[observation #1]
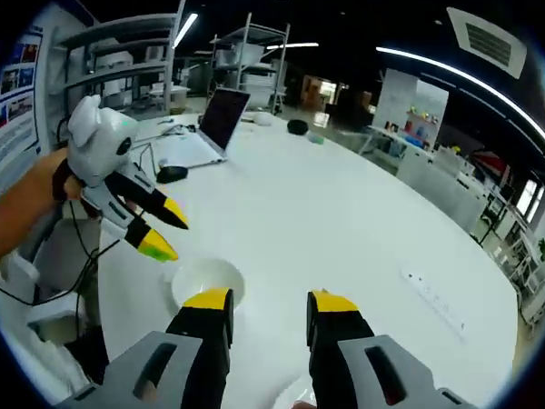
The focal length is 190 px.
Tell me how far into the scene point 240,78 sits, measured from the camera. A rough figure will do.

~199 cm

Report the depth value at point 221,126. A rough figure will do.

~66 cm

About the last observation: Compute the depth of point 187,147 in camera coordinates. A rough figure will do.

~69 cm

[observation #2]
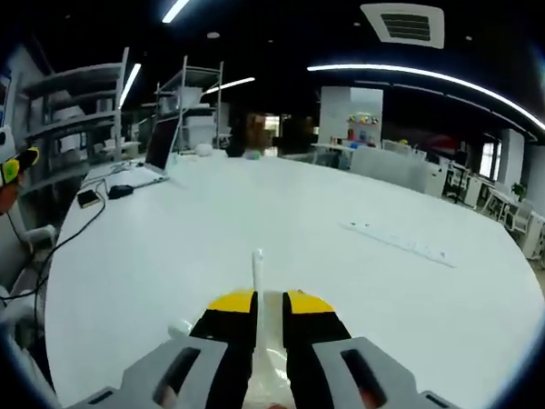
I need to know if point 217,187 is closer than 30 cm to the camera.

Nope

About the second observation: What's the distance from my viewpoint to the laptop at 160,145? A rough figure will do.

~72 cm

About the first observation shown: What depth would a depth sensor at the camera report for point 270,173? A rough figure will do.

~64 cm

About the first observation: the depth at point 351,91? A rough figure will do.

~443 cm

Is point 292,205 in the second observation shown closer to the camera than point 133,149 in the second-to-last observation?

Yep

